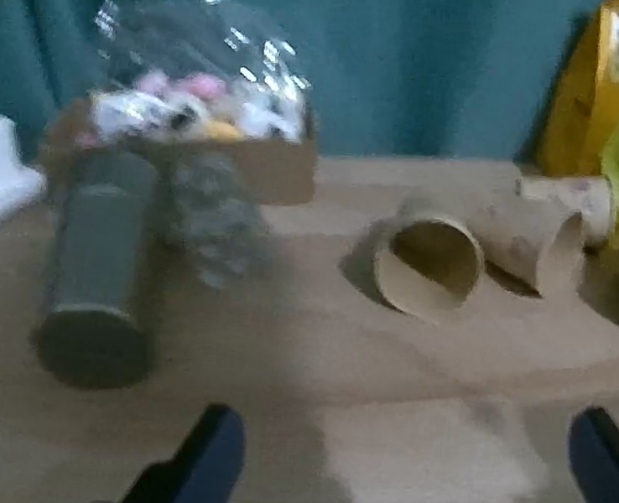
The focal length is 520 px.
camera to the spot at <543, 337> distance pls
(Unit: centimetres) ~32 centimetres
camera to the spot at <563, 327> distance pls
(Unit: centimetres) ~33 centimetres
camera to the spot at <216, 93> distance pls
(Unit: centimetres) ~45 centimetres
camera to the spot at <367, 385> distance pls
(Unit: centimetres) ~28 centimetres
